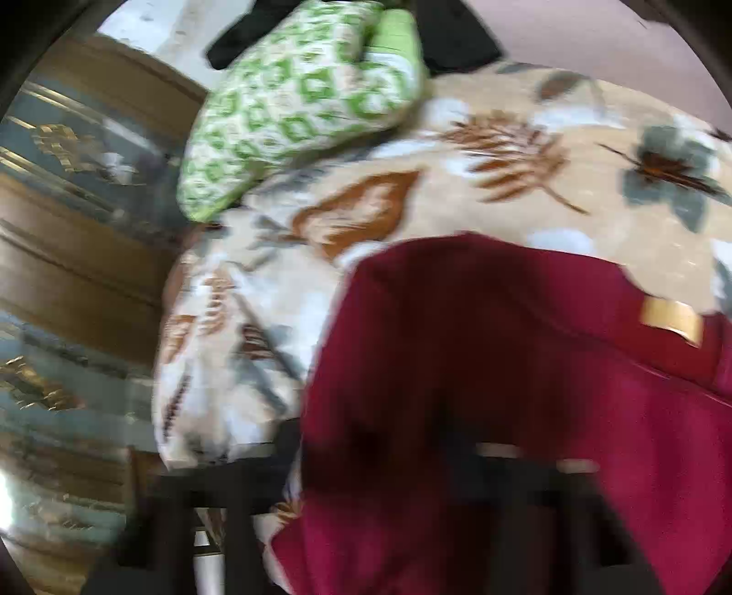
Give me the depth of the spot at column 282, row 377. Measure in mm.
241 mm.
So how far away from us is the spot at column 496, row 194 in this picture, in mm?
189 mm.
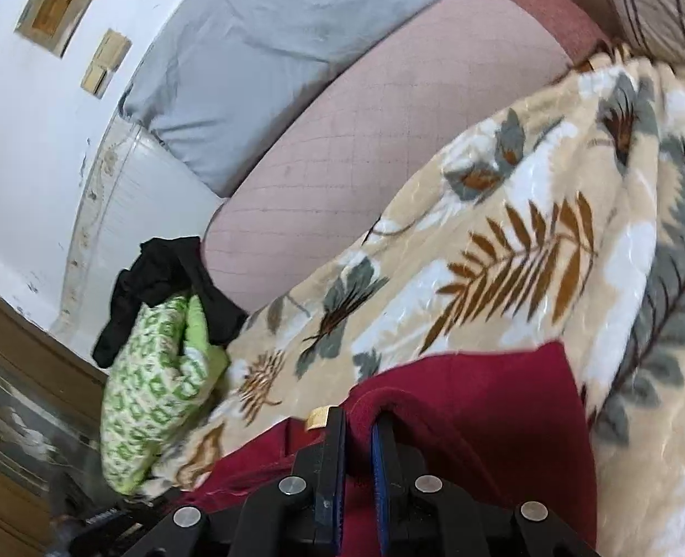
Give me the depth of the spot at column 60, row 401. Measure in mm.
889 mm.
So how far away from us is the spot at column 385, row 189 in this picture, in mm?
408 mm.
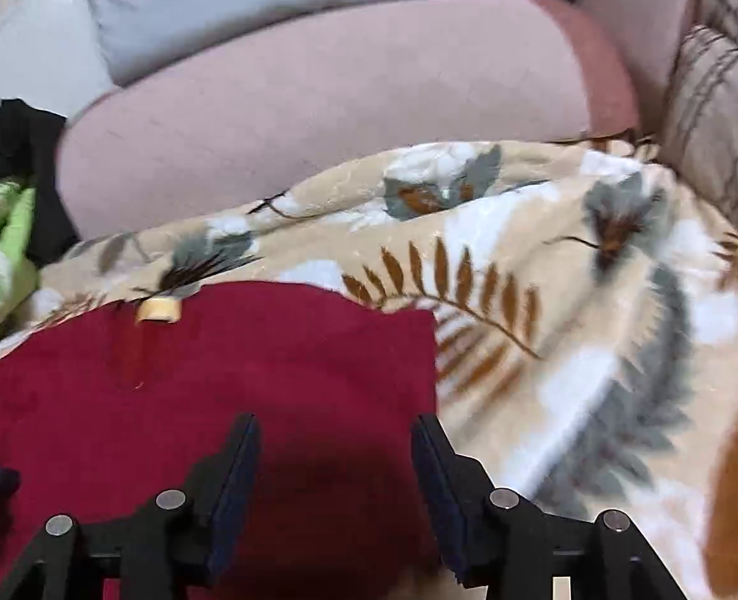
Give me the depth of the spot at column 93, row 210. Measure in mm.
370 mm.
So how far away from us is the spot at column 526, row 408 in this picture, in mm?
180 mm.
